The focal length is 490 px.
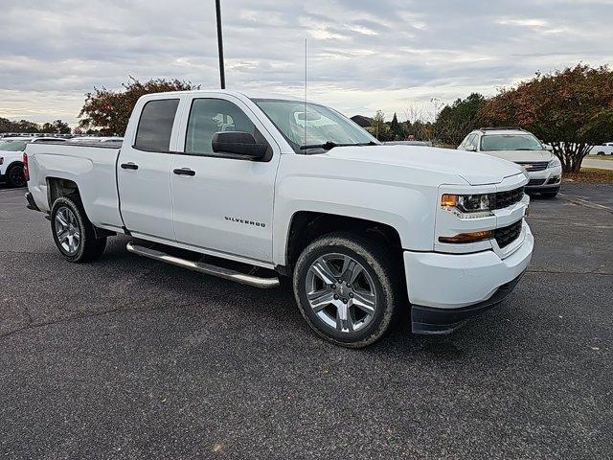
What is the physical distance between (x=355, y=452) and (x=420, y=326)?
3.49 feet

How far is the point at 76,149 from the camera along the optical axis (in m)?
5.52

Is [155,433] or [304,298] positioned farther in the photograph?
[304,298]

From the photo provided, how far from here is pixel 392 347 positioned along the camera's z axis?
3621mm

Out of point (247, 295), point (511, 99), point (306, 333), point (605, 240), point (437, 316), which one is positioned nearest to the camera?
point (437, 316)

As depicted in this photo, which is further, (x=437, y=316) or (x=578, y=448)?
(x=437, y=316)

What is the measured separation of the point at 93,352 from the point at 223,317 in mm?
1074

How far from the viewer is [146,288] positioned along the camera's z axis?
498cm

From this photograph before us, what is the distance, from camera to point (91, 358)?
3459 mm

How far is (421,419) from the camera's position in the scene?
9.01 feet

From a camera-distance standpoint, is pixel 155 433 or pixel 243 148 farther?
pixel 243 148

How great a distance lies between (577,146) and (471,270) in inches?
673

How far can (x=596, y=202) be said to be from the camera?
37.8 feet

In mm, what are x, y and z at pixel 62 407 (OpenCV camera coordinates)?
(-1435, 1046, 2857)

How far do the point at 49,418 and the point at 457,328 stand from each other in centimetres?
258

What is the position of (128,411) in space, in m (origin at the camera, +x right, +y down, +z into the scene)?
(-1.03, 1.06, 2.82)

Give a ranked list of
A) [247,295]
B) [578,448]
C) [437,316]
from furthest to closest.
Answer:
1. [247,295]
2. [437,316]
3. [578,448]

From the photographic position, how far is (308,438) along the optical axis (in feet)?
8.47

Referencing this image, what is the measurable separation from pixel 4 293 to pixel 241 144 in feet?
10.1

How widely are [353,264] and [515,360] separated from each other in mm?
1318

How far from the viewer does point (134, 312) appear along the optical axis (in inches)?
170

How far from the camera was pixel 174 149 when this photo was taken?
14.8 feet

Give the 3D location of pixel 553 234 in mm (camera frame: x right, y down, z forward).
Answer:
(3892, 68, 7656)
